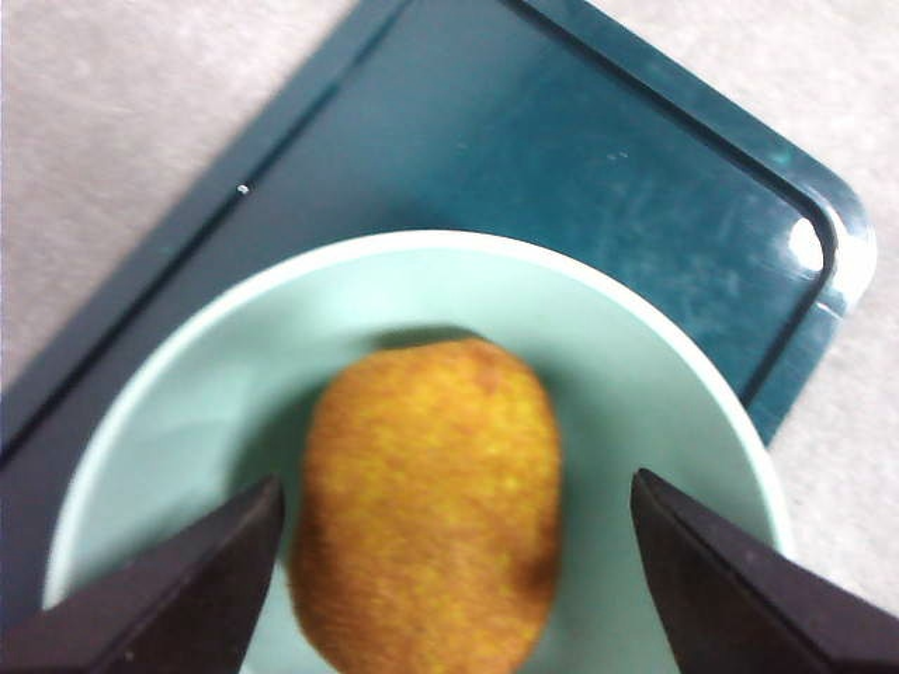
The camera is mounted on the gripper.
In the approach direction, what's the distance between the fingertips and the dark teal plate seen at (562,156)? Give it in mm.
=> Around 84 mm to go.
what sideways move puts the gripper in line with the teal bowl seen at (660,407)? Give it in mm.
=> That's 37 mm right.
How far are the gripper fingertips from the orange-brown fruit? Give it in mm.
=> 11 mm.
By how much, and which way, is the dark teal plate off to the side of the gripper? Give it in mm.
=> From here, 28 mm right.
